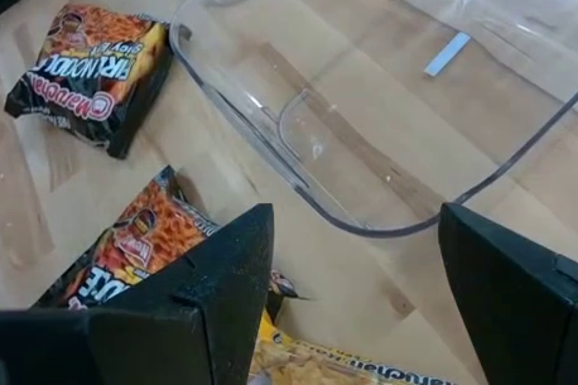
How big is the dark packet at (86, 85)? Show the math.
Actual size ≈ 10.5 cm
Edge pixels: (68, 132), (116, 12)
Size in the image = √((116 - 68)² + (132 - 12)²) = 129 px
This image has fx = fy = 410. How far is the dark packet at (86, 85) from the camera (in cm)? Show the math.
Depth = focal length · actual size / size in the image = 410 · 10.5 / 129 = 33.4 cm
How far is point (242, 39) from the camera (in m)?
0.341
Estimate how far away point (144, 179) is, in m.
0.304
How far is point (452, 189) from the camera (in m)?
0.237
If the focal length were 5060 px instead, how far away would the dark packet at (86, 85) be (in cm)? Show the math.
Depth = focal length · actual size / size in the image = 5060 · 10.5 / 129 = 411.9 cm
